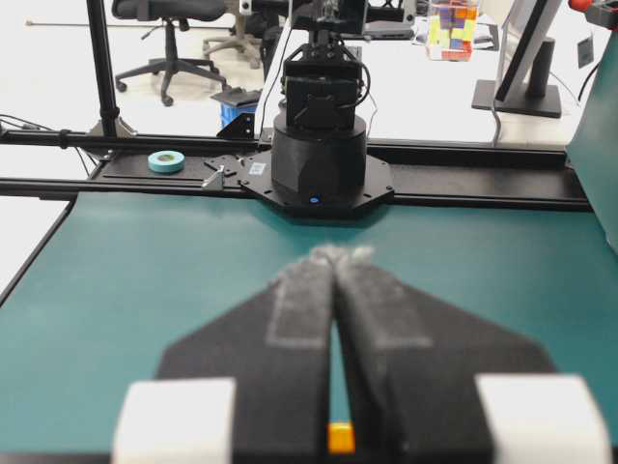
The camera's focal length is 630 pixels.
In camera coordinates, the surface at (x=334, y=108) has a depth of 72.0cm.
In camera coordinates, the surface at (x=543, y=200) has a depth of 83.4cm.
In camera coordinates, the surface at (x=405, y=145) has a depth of 94.9cm.
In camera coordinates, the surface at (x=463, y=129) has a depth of 107.3cm.
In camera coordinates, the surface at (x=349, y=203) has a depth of 76.8cm.
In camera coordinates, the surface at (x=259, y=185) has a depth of 81.8cm.
